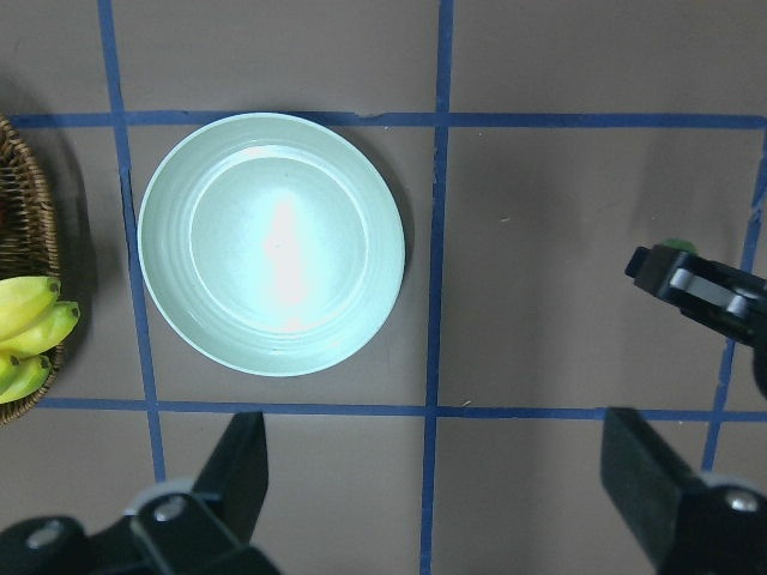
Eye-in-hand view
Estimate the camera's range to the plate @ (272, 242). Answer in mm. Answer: 431 mm
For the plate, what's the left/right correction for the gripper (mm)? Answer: 110 mm left
